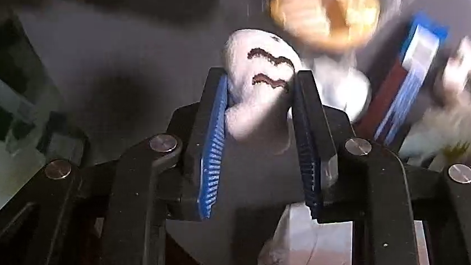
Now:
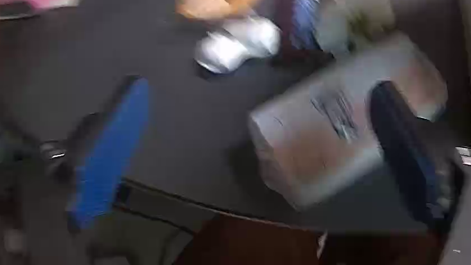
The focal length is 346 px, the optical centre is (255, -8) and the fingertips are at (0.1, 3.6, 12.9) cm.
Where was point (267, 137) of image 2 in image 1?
[292, 241]
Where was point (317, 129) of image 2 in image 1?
[339, 259]
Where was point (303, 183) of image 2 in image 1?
out of view
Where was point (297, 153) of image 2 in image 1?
out of view
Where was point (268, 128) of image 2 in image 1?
[299, 232]
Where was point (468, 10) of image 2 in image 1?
out of view
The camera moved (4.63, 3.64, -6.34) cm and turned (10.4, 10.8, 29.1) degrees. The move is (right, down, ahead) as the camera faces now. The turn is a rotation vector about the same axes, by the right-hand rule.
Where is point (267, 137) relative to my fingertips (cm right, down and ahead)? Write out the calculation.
Same point in image 1: (292, 241)
Lens distortion: too large to triangulate
Depth by eye ~ 17.7 cm
Right of the camera ~ 0.7 cm
Down from the camera ~ 7.9 cm
From the fingertips = (right, down, depth) - fingertips = (0.7, 7.9, 17.7) - (0.1, 3.6, 12.9) = (0.6, 4.3, 4.8) cm
Between the fingers? no
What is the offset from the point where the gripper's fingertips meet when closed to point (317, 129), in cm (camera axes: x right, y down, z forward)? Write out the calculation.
Same point in image 1: (339, 259)
Lens distortion: too large to triangulate
Depth by eye ~ 17.4 cm
Right of the camera ~ 3.4 cm
Down from the camera ~ 7.4 cm
From the fingertips = (right, down, depth) - fingertips = (3.4, 7.4, 17.4) - (0.1, 3.6, 12.9) = (3.3, 3.8, 4.5) cm
Between the fingers? no
